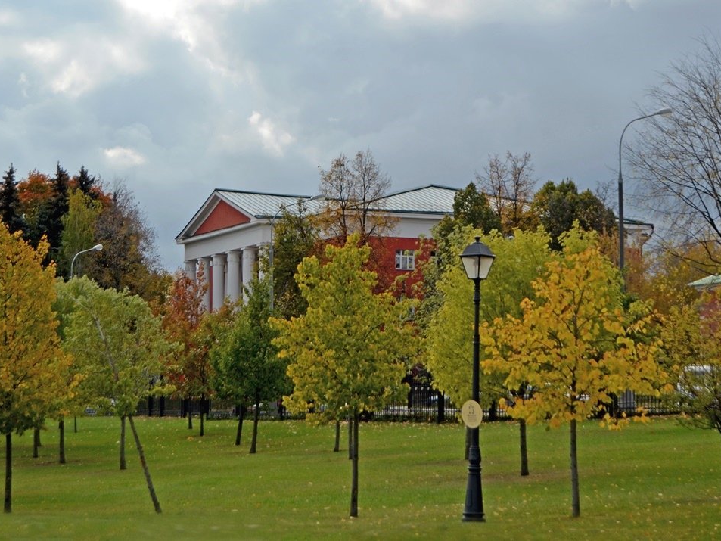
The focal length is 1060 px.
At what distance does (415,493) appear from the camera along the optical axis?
78.7 feet

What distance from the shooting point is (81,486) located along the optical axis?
92.7 ft

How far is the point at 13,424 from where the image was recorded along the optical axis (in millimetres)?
24663

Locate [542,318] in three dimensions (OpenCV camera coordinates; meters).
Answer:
(3.25, 0.85, 19.11)

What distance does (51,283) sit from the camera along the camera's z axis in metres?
26.4

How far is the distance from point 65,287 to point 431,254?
3919cm

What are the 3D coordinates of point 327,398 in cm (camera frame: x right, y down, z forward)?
(-65, 256, 2124)

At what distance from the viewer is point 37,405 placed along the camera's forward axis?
24722 millimetres

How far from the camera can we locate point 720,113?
40955 mm

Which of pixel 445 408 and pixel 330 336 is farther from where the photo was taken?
pixel 445 408

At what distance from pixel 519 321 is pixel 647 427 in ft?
61.9

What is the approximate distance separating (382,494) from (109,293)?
9.22 m

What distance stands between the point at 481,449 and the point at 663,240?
13733 millimetres

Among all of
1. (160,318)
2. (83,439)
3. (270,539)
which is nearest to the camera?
(270,539)

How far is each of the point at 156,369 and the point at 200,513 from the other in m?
6.42

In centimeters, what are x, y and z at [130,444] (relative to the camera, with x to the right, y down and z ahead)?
(-900, 681, 4137)

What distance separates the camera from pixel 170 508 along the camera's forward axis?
74.3ft

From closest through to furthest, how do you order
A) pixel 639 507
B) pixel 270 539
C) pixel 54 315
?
pixel 270 539
pixel 639 507
pixel 54 315

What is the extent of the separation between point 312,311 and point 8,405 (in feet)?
26.8

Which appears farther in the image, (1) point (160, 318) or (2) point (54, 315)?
(1) point (160, 318)

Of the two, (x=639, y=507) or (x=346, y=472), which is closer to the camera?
(x=639, y=507)

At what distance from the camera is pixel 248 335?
128ft

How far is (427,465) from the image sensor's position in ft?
96.4
